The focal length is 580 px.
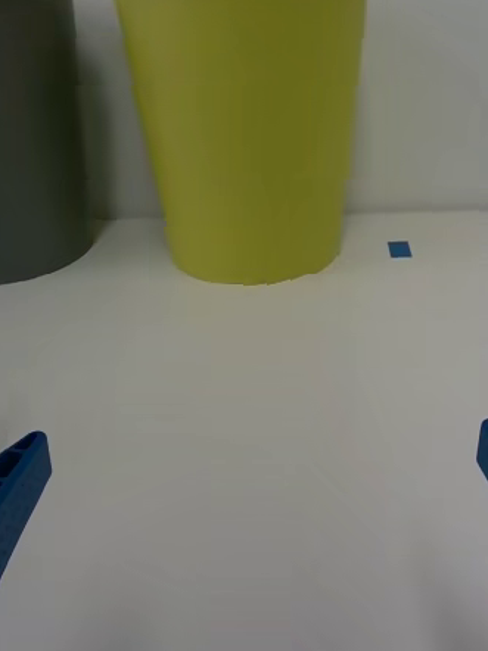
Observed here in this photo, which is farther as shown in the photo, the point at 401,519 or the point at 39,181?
the point at 39,181

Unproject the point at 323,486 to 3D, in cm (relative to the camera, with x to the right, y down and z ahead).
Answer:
(3.8, 7.6, 28.0)

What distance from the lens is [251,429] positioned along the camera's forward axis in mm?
320

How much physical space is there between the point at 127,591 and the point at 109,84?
1.593 feet

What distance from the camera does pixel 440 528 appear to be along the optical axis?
254mm

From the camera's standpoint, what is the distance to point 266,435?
31.5 cm

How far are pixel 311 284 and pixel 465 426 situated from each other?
0.636ft

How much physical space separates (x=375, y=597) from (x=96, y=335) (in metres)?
0.265

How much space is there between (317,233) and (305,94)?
11.5cm

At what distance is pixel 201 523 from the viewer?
0.874 feet

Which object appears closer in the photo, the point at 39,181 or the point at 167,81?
the point at 167,81

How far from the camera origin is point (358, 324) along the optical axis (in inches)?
16.17

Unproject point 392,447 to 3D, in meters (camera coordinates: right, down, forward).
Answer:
(0.077, 0.062, 0.301)

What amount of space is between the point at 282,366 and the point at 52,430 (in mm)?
141

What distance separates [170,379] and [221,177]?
0.160 meters

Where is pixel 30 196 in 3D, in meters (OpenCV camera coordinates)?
(-0.179, -0.109, 0.482)

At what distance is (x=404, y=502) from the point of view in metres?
0.268

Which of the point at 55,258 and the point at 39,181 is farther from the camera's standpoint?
the point at 55,258

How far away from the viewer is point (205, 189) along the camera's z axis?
439 millimetres

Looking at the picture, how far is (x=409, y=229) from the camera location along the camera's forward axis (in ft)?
1.865

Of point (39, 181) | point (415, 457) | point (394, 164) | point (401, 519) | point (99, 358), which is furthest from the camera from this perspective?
point (394, 164)

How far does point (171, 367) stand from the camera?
377 millimetres

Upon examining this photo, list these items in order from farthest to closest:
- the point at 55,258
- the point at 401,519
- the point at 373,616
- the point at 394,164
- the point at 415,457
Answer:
the point at 394,164, the point at 55,258, the point at 415,457, the point at 401,519, the point at 373,616
